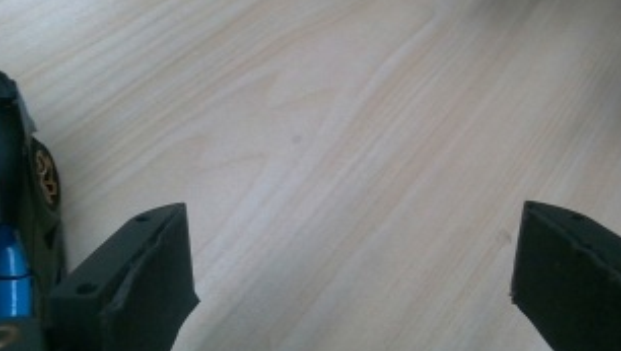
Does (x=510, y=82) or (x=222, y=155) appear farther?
(x=510, y=82)

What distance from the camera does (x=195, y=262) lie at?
142mm

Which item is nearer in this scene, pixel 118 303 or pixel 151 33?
pixel 118 303

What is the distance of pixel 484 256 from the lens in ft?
0.522

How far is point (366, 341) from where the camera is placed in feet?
0.454

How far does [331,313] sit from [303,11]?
0.436ft

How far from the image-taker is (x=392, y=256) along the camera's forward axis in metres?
0.153

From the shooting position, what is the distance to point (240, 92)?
0.175m

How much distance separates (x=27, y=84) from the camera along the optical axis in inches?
6.39

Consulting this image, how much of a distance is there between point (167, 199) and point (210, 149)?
0.080 feet

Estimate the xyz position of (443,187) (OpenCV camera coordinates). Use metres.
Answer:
(0.051, 0.005, 0.169)

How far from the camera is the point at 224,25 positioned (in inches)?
7.48

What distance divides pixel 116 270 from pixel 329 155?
0.108m

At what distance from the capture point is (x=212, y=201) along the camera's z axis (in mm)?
153

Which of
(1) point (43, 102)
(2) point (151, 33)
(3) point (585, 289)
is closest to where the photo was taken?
(3) point (585, 289)

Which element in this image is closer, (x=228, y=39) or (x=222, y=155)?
(x=222, y=155)

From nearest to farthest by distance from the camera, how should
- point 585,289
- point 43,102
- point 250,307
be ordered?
1. point 585,289
2. point 250,307
3. point 43,102

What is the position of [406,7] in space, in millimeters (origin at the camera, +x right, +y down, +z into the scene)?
(46, -79, 213)

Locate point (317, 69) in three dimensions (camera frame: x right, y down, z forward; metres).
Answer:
(0.003, -0.044, 0.187)

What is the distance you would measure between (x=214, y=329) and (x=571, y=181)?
0.152 meters

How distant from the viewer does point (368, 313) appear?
0.143 meters

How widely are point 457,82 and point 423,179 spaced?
5.4 cm

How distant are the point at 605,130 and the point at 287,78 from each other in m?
0.143
